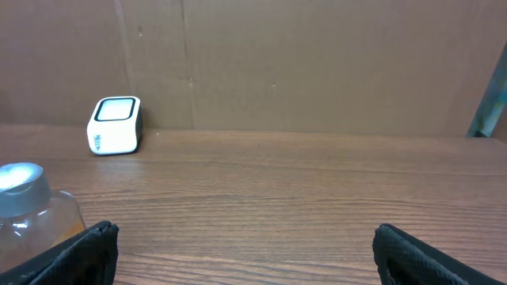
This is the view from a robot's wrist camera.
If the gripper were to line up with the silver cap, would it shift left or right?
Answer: left
